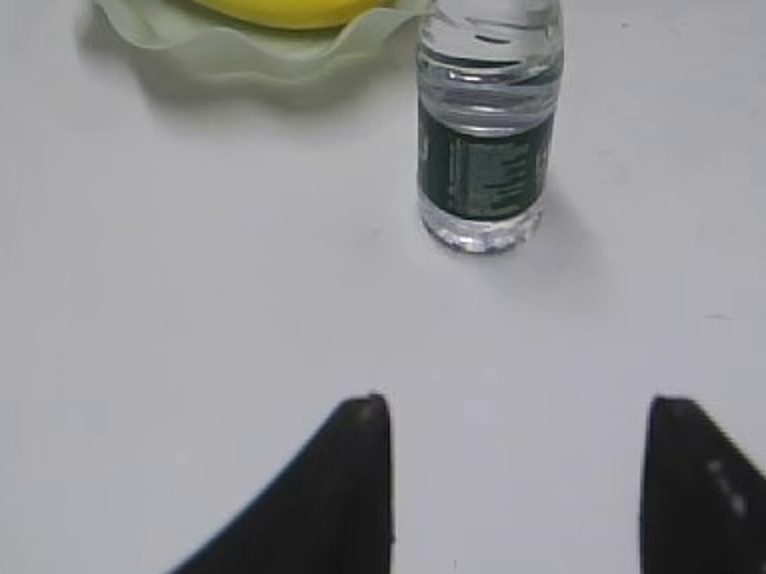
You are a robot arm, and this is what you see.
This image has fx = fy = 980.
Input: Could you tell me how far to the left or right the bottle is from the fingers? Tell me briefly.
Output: 0.6 cm left.
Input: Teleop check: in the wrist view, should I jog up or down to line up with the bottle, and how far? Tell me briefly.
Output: Jog 0.1 cm up.
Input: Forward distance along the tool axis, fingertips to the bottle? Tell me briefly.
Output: Around 26.1 cm forward.
